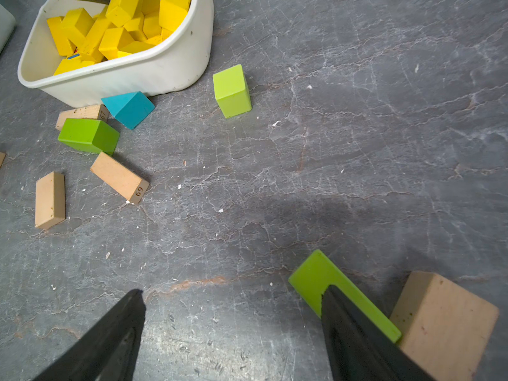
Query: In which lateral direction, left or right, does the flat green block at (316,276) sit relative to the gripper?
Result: Right
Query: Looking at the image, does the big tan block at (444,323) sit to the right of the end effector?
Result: Yes
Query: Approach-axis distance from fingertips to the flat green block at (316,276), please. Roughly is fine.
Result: 0.04 m
